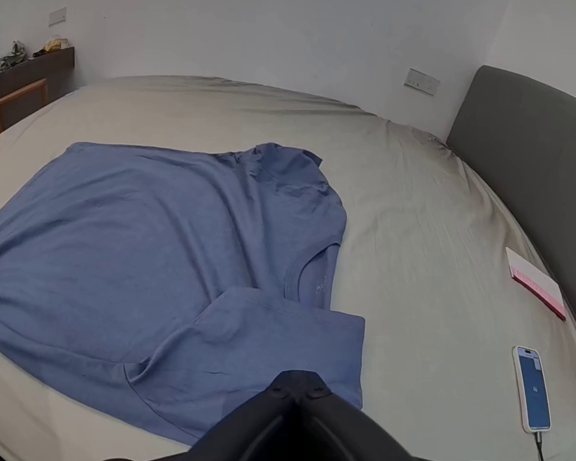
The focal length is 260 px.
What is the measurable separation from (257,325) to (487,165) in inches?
44.26

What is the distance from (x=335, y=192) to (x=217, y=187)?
0.225m

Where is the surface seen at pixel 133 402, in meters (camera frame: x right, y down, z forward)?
(-0.147, 0.154, 0.184)

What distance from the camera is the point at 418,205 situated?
0.573 meters

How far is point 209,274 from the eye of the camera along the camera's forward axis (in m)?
0.318

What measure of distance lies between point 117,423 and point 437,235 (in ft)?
1.974

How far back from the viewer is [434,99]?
1.158 metres

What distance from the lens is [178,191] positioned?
437 mm

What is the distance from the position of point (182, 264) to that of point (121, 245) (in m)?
0.101

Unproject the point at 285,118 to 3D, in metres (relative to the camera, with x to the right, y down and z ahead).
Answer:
(-0.010, -0.376, 0.843)

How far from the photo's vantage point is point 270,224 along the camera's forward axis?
414 millimetres

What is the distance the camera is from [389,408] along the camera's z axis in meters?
0.227

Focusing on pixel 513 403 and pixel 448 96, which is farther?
pixel 448 96

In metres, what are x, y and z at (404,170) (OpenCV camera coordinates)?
(0.339, -0.182, 0.720)

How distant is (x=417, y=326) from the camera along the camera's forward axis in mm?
317

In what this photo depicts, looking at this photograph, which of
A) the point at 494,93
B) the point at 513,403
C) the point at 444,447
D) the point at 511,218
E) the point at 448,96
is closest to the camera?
the point at 444,447

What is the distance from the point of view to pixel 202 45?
111.0 cm

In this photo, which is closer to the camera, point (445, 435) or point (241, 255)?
point (445, 435)

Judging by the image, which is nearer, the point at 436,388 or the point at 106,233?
the point at 436,388

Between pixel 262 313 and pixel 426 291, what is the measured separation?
0.262 meters

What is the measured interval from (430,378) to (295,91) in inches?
52.67

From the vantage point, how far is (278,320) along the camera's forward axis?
10.96 inches

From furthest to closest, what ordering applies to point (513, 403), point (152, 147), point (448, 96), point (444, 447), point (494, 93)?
point (448, 96)
point (494, 93)
point (152, 147)
point (513, 403)
point (444, 447)
